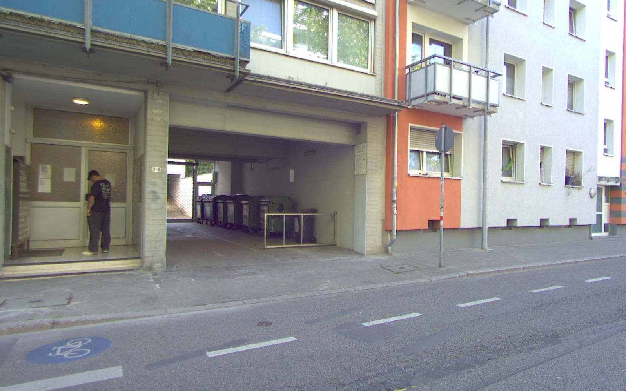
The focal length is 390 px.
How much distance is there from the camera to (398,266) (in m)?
8.58

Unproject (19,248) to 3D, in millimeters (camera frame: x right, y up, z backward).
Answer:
(-6144, -1062, -8270)

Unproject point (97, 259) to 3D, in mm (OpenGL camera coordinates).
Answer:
(-4044, -1169, -7381)

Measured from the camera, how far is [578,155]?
14.9 metres

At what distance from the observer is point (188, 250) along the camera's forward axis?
9493 millimetres

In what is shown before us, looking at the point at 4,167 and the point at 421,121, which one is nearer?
the point at 4,167

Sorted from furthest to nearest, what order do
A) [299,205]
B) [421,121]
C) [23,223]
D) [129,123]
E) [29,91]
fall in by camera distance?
[299,205]
[421,121]
[129,123]
[23,223]
[29,91]

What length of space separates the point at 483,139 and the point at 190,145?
9.40 meters

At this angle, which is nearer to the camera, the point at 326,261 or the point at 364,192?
the point at 326,261

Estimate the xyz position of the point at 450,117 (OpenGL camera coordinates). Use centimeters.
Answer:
(406, 221, -1131)

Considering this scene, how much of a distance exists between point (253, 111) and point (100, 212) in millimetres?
3876

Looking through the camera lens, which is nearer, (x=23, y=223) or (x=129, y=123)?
(x=23, y=223)

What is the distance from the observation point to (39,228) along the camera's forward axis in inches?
345

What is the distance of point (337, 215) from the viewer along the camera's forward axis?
1143 cm

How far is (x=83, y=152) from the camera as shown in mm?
9140

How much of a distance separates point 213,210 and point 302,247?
8955mm

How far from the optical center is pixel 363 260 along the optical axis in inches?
355

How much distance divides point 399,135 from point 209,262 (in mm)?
5787

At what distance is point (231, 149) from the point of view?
13586mm

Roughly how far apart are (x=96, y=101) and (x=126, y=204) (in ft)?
7.89

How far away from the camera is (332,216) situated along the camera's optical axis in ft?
37.9

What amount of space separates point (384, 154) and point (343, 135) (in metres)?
1.20

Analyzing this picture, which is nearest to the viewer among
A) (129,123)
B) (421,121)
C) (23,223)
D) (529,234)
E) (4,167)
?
(4,167)
